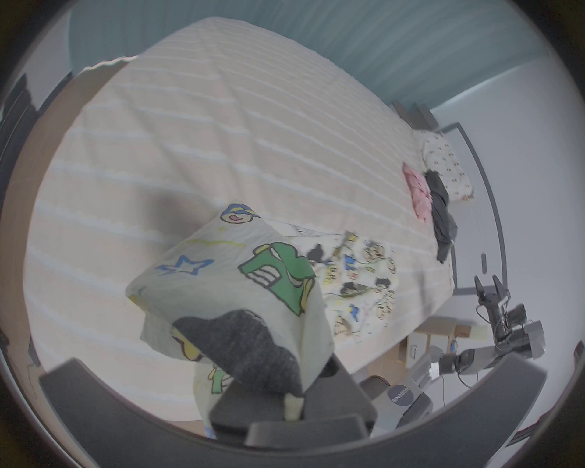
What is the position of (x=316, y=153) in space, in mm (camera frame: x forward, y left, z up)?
(352, -59, 195)

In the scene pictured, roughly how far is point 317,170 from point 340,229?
141mm

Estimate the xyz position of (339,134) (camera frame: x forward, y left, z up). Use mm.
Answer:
(422, -144, 303)

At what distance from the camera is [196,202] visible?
0.678ft

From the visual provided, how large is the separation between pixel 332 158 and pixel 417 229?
51.6cm

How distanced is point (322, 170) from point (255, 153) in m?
0.159

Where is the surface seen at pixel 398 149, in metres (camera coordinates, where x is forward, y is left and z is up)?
(0.679, -0.566, 0.453)

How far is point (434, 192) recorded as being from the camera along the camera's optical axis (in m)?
0.712

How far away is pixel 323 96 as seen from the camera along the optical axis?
448 mm

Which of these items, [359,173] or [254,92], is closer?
[254,92]

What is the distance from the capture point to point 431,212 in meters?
0.735

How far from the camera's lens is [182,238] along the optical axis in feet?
0.625

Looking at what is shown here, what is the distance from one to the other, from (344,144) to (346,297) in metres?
0.419

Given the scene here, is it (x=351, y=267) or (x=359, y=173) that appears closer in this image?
(x=351, y=267)

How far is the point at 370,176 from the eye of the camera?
453mm

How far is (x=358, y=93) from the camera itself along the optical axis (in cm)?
63.7

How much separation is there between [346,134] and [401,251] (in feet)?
1.386

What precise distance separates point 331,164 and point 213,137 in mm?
272

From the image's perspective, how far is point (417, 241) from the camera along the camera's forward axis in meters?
0.553

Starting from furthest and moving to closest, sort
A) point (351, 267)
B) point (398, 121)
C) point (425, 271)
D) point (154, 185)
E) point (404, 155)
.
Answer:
point (398, 121) > point (404, 155) > point (425, 271) > point (351, 267) > point (154, 185)

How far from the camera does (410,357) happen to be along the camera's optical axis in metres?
0.919

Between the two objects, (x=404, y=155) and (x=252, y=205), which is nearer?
(x=252, y=205)

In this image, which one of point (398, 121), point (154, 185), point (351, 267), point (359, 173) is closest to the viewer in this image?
point (154, 185)
